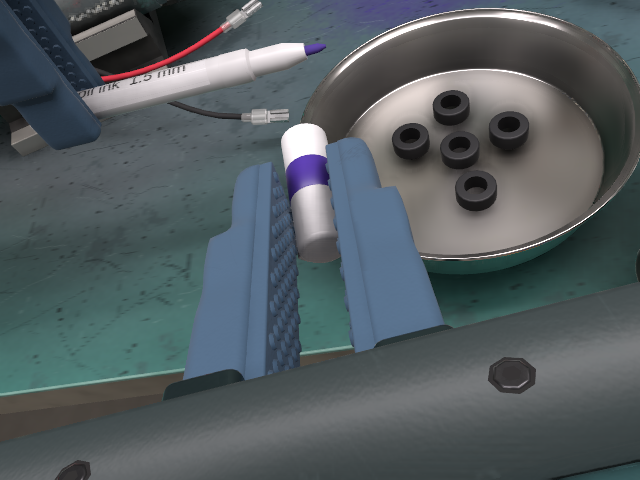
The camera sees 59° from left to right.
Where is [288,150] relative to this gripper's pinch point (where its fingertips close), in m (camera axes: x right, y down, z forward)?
(-0.006, -0.009, 0.003)

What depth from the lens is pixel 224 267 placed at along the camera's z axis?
113 mm

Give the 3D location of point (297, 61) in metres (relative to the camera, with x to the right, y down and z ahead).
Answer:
(-0.009, -0.068, 0.214)

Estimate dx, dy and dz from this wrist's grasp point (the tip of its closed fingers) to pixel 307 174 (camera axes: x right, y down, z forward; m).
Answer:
(0.000, -0.002, -0.006)

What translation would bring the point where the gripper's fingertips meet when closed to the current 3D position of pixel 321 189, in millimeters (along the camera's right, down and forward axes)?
(3, 2, -9)

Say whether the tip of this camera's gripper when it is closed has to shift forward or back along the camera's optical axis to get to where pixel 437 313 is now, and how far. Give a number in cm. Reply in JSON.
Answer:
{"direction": "back", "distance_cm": 6.6}

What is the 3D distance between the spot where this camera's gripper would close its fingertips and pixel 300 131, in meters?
0.016

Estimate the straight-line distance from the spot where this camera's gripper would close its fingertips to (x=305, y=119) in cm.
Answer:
13.4

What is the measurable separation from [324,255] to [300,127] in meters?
0.039

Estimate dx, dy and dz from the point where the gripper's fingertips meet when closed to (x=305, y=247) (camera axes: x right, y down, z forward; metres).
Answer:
(-0.001, 0.017, -0.014)

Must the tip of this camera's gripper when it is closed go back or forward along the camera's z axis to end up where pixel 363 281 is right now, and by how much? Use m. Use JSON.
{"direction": "back", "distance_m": 0.055}

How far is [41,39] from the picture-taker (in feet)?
0.685

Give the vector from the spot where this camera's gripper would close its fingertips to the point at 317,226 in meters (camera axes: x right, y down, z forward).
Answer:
(0.002, 0.012, -0.016)

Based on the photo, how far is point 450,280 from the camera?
25.6 centimetres

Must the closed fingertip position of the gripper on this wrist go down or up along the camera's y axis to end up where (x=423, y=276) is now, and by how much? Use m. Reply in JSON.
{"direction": "down", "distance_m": 0.021}

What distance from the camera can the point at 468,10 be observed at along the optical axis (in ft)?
0.951

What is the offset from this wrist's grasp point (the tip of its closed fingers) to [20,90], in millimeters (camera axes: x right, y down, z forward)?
(-101, -37, 44)

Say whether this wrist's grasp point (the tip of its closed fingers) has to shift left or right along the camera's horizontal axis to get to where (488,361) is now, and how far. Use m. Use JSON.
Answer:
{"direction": "right", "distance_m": 0.021}
